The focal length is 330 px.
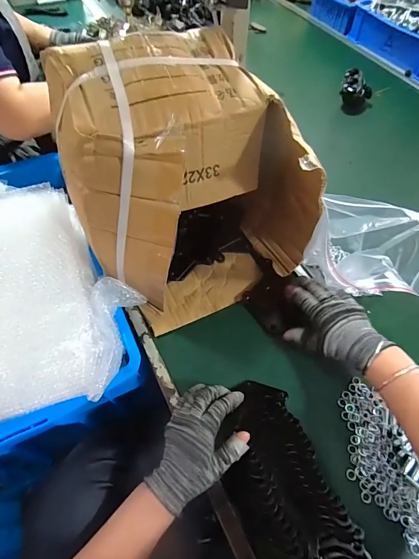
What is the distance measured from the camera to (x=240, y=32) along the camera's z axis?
1.524 ft

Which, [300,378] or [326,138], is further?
[326,138]

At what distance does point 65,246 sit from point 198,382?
0.28 m

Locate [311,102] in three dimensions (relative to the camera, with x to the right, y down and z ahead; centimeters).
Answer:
(27.7, -48.2, 90.7)

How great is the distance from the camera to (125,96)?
34.7 centimetres

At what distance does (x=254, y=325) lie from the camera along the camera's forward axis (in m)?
0.53

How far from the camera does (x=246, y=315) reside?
1.764ft

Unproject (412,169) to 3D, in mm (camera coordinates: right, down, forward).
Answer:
(466, -253, 766)

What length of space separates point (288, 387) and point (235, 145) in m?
0.34

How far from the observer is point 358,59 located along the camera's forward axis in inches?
39.56

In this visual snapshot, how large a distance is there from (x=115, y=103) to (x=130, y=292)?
9.98 inches

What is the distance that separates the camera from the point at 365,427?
0.45m

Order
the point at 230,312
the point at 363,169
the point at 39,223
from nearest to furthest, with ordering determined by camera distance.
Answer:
the point at 39,223 < the point at 230,312 < the point at 363,169

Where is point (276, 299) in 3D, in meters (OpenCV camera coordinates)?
(0.109, 0.034, 0.542)

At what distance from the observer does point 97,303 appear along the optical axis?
47.7 cm

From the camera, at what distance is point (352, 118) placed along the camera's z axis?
85.8cm

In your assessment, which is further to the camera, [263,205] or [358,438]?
[263,205]

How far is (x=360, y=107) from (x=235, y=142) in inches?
25.08

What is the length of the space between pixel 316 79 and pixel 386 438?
962 mm

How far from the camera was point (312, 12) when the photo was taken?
3.817 ft

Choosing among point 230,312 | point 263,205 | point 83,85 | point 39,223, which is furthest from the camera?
point 263,205

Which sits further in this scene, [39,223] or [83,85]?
[39,223]

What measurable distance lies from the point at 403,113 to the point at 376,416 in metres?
0.79
